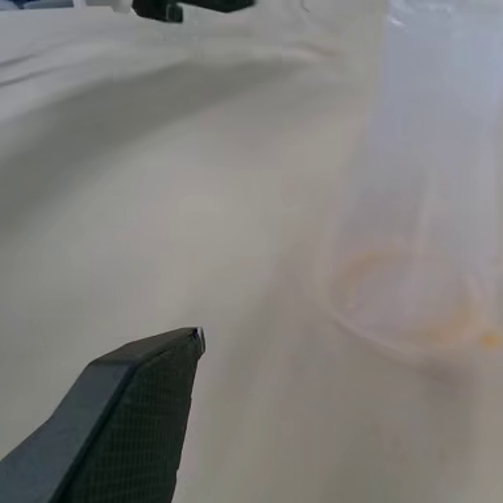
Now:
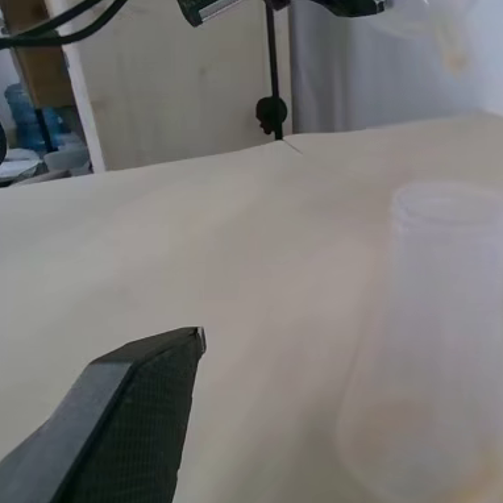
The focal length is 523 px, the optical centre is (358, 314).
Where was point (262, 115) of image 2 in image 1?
out of view
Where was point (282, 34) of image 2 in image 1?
out of view
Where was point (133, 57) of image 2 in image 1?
out of view
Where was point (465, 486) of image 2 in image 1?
[444, 328]
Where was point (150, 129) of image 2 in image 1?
out of view
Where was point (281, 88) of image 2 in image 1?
out of view
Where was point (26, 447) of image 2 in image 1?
on the gripper
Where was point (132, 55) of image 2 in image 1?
out of view
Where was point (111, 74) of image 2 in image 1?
out of view
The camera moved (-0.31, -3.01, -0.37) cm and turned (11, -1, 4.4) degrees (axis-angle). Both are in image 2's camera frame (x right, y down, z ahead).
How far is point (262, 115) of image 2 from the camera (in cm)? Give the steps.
Same point in image 1: out of view, so can't triangulate
Estimated depth ≈ 100.6 cm
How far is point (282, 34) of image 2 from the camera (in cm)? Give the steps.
Same point in image 1: out of view, so can't triangulate
Estimated depth ≈ 101.1 cm
